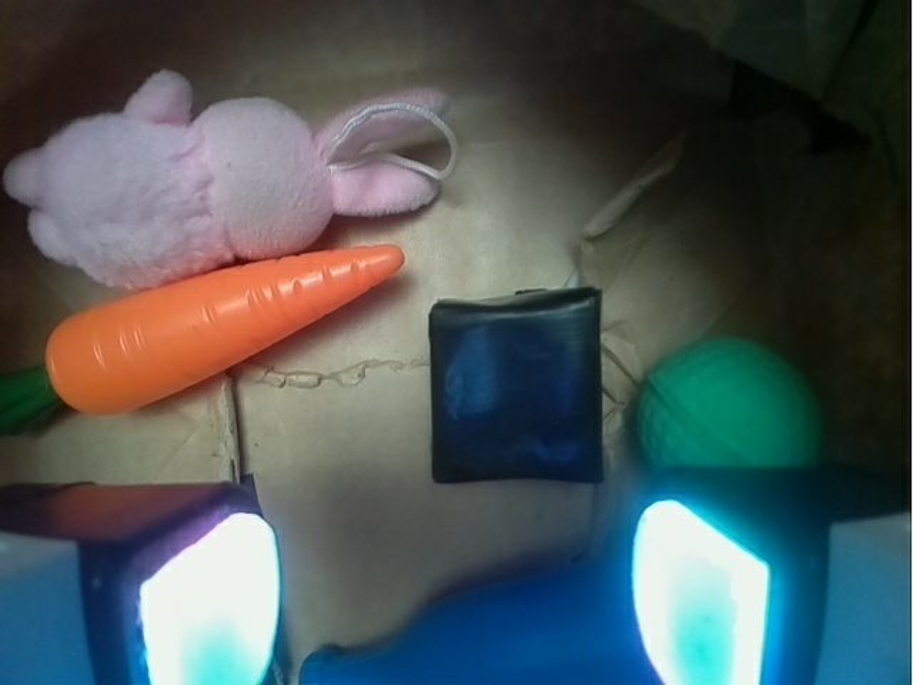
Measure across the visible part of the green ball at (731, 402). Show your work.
Real size ~ 3.8 cm
Edge pixels: (638, 402), (816, 402)
Apparent size = 816 - 638 = 178 px
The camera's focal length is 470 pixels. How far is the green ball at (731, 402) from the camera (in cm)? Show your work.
Distance from the camera = focal length * real size / apparent size = 470 * 3.8 / 178 = 10.0 cm
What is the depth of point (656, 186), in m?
0.130
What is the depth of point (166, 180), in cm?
9.7
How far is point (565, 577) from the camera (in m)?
0.118
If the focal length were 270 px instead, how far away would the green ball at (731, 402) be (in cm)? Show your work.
Distance from the camera = focal length * real size / apparent size = 270 * 3.8 / 178 = 5.8 cm
